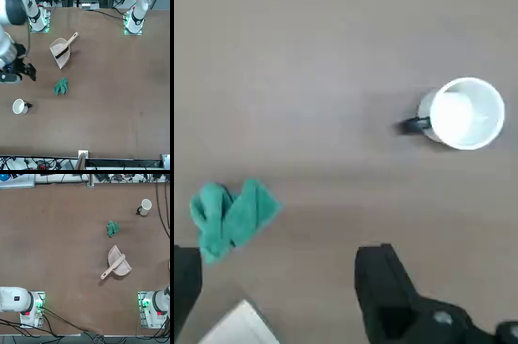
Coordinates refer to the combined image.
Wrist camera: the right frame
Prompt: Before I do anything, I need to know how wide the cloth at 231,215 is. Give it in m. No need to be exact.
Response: 0.13 meters

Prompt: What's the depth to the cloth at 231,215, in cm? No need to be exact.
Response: 54 centimeters

